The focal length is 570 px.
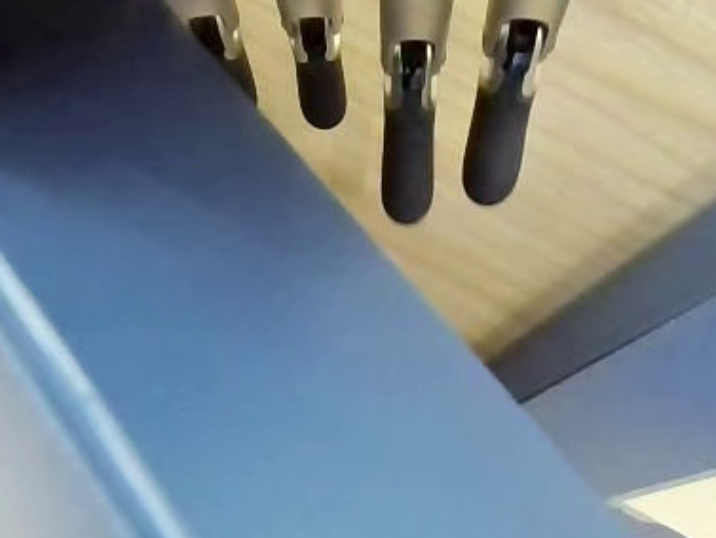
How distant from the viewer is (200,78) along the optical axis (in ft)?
0.29

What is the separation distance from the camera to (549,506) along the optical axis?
0.09m

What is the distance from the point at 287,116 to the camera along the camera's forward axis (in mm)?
202

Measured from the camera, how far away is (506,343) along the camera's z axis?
0.26 meters

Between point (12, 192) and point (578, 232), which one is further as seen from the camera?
point (578, 232)

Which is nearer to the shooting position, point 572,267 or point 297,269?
point 297,269

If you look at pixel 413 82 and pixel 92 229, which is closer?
pixel 92 229

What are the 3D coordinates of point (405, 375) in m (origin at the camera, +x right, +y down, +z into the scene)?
(0.007, 0.016, 0.088)

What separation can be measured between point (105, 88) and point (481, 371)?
7.0cm

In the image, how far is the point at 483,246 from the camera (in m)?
0.22

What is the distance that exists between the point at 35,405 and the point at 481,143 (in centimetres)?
10.9

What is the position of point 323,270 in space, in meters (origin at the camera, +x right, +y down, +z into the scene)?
(-0.005, 0.000, 0.091)

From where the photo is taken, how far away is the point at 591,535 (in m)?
0.09

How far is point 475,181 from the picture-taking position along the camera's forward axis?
0.15 meters

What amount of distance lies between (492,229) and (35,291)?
0.570 feet

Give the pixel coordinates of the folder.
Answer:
[228, 400]

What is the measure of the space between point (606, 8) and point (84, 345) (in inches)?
5.85

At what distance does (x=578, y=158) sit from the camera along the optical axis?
0.18 m
